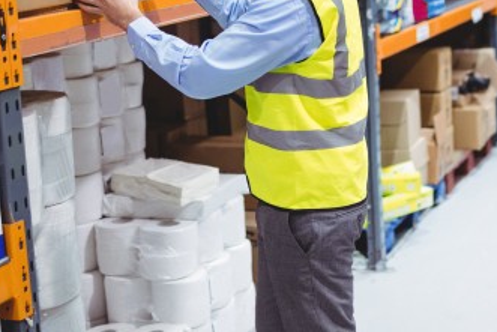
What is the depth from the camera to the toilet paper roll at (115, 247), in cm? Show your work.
Edge pixels: (115, 218), (115, 275)
Physical size across the line of sight ≈ 19.2 cm
Size in pixels = 275 - 218 = 57 px
Focal length ≈ 1020 px
Depth = focal length * physical size / size in pixels = 1020 * 19.2 / 57 = 343.6 cm
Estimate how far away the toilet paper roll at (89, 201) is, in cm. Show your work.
Edge pixels: (90, 174), (90, 223)
Physical size across the line of sight ≈ 16.4 cm
Size in pixels = 223 - 174 = 49 px
Depth = focal length * physical size / size in pixels = 1020 * 16.4 / 49 = 341.4 cm
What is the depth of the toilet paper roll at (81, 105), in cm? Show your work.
Edge pixels: (80, 78), (88, 127)
Physical size across the line of sight ≈ 16.3 cm
Size in pixels = sqrt((88 - 80)^2 + (127 - 78)^2) = 50 px
Depth = focal length * physical size / size in pixels = 1020 * 16.3 / 50 = 332.5 cm
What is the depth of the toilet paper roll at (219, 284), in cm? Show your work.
Edge pixels: (216, 258), (224, 306)
Physical size across the line of sight ≈ 17.3 cm
Size in pixels = sqrt((224 - 216)^2 + (306 - 258)^2) = 49 px
Depth = focal length * physical size / size in pixels = 1020 * 17.3 / 49 = 360.1 cm
